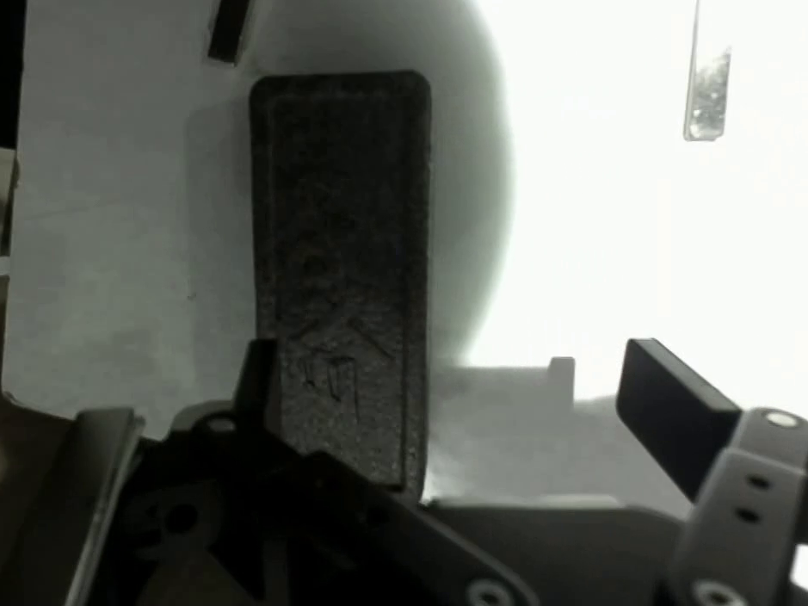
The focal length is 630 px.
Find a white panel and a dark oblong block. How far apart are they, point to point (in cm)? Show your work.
White panel: at (108, 280), depth ≈ 22.1 cm
Dark oblong block: at (341, 245), depth ≈ 17.6 cm
Offset in the image plane ≈ 8.2 cm
Depth offset = 22.1 - 17.6 = 4.5 cm
Straight-line distance = sqrt(offset in the image plane^2 + depth offset^2) = sqrt(8.2^2 + 4.5^2) = 9.4 cm
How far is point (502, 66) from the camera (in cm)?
18.8
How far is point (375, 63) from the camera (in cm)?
19.4
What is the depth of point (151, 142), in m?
0.21
